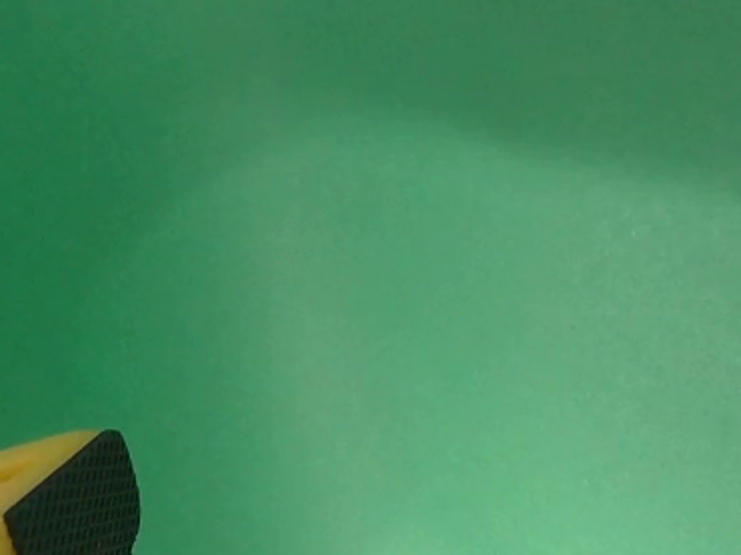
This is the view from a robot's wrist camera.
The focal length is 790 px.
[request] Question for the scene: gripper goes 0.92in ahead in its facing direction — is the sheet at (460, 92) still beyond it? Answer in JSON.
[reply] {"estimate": true}
